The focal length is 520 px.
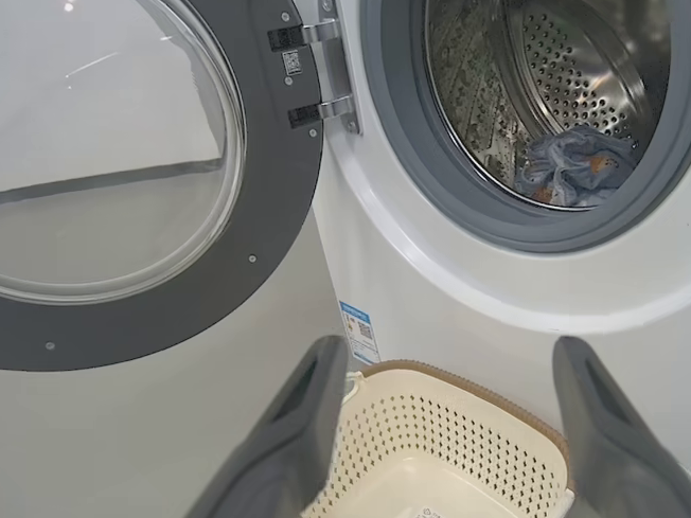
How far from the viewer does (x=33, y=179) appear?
1.261 ft

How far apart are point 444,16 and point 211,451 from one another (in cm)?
61.7

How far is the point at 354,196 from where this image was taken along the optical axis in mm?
593

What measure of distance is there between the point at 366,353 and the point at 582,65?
496mm

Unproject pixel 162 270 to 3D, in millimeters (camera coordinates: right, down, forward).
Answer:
(-143, 9, 445)

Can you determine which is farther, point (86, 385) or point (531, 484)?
point (86, 385)

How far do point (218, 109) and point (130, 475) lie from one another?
0.538 meters

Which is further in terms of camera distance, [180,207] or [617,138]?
[617,138]

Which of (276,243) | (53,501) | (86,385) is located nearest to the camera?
(276,243)

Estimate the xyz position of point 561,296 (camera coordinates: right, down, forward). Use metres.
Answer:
(0.195, 0.033, 0.454)

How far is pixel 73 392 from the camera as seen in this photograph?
0.928 m

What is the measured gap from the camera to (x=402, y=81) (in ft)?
1.652

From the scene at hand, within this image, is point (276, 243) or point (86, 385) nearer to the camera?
point (276, 243)

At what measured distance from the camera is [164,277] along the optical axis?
44.7 centimetres

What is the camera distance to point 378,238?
59.7cm

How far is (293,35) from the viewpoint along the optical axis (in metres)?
0.486

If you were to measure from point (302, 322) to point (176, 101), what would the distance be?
58.5cm

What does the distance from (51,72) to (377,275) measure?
0.375 metres

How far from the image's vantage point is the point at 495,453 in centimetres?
55.0

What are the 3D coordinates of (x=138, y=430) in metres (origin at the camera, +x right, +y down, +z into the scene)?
(-0.297, 0.249, 0.810)

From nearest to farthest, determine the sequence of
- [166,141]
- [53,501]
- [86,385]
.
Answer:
[166,141] < [53,501] < [86,385]

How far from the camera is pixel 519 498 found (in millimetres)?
536

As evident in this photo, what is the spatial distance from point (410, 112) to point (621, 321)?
27.8cm
